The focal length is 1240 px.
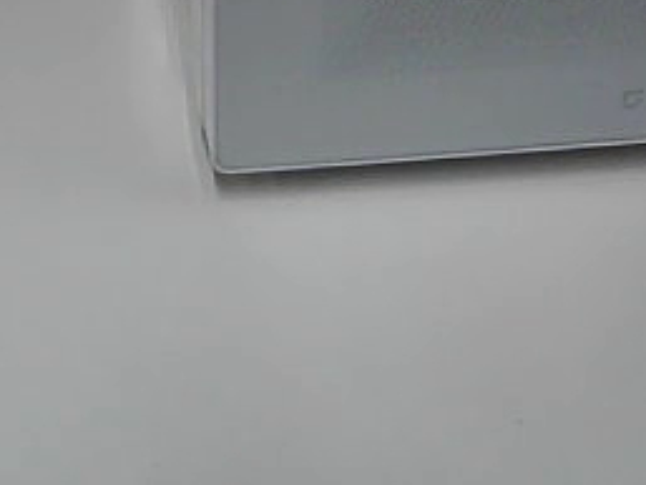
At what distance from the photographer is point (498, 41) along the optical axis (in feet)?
1.623

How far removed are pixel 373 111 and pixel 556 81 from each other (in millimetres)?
73

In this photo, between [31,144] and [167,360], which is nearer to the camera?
[167,360]

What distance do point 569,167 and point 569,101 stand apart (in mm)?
34

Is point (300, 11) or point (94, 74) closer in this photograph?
point (300, 11)

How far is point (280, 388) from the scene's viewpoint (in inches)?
18.11

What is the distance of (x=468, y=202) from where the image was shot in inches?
20.87

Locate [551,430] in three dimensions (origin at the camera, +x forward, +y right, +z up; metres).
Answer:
(0.443, 0.079, -0.066)

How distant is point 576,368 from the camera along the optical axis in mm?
468

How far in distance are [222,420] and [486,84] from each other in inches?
6.83

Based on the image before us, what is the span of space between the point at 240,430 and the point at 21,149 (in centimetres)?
18.6

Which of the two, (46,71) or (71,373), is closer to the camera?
(71,373)

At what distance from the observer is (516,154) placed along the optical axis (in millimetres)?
543

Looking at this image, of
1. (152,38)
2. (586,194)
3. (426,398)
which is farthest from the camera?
(152,38)

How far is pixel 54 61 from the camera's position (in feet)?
1.954

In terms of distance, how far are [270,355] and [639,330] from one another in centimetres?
13.8

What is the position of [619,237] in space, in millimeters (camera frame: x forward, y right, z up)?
(517, 117, 1)

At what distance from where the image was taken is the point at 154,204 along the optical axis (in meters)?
0.527

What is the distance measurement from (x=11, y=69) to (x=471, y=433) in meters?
0.291

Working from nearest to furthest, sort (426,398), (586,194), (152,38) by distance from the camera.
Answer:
(426,398) → (586,194) → (152,38)

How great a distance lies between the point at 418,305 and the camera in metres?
0.483

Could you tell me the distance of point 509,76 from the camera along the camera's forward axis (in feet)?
1.667

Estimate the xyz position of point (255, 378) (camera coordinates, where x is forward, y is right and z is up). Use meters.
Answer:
(0.463, -0.025, -0.051)
